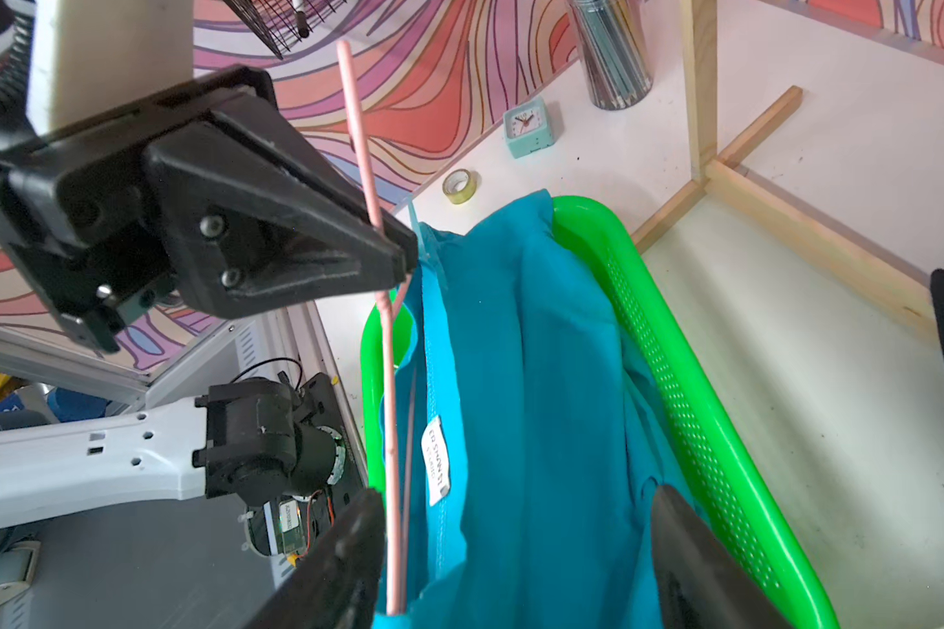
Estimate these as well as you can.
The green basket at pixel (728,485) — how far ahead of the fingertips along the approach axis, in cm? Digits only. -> 12.8
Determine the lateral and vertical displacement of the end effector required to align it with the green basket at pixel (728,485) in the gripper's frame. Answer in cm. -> right by 12.7, down by 15.4
